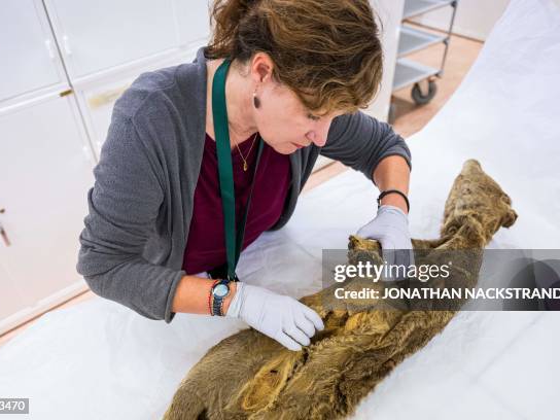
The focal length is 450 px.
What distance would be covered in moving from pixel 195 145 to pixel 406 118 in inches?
108

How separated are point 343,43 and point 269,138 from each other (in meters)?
0.29

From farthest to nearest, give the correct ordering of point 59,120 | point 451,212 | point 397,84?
point 397,84
point 59,120
point 451,212

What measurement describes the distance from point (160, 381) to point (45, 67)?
1.18 m

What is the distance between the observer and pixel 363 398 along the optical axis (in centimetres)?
106

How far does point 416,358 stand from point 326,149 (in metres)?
0.68

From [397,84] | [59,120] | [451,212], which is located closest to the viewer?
[451,212]

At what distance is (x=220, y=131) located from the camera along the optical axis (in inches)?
42.4

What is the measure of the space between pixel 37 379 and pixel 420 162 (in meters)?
1.49

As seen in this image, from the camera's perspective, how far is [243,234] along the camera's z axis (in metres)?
1.31

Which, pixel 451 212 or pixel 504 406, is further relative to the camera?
pixel 451 212

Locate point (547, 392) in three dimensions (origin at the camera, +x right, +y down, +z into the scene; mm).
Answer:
(645, 442, 1111)

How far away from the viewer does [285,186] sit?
1.38 metres

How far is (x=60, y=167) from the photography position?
181 centimetres

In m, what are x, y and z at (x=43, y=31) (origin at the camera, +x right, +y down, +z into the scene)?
(-0.81, -0.62, 1.53)

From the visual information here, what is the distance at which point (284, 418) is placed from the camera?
0.96m

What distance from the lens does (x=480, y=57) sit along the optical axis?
6.15ft

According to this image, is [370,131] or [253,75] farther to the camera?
[370,131]

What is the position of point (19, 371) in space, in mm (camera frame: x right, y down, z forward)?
(-672, 415, 1139)

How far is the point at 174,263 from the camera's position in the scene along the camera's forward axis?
48.6 inches

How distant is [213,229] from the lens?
1273mm

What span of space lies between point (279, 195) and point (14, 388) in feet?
2.82

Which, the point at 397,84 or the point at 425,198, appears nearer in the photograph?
the point at 425,198
